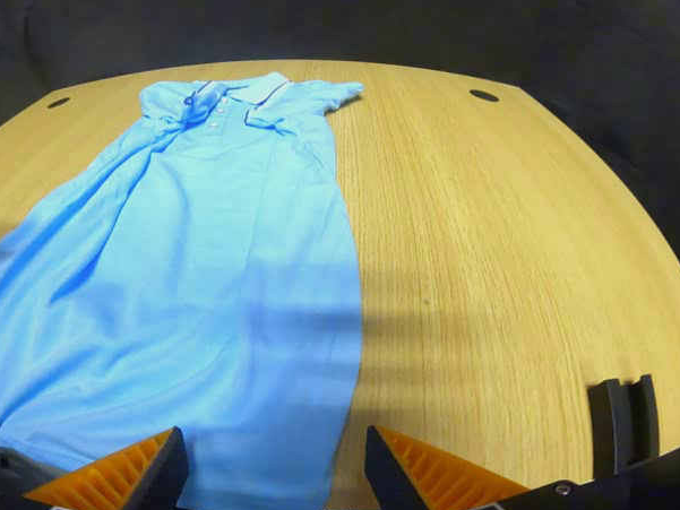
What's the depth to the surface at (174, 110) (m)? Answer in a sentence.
The camera sees the surface at (174, 110) at a depth of 0.379m.
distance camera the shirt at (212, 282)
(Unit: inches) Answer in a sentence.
The shirt at (212, 282) appears at a camera distance of 8.3in.
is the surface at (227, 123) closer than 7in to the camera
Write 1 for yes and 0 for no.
0
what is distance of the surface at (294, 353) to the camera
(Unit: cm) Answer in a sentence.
The z-distance from the camera to the surface at (294, 353) is 17.7cm.
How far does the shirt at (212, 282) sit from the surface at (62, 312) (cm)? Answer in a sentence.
Measured in 3D, the distance from the surface at (62, 312) to the shirt at (212, 282) is 10.3cm.
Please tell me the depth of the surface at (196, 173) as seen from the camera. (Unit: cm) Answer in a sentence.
The distance between the lens and the surface at (196, 173) is 29.5cm.
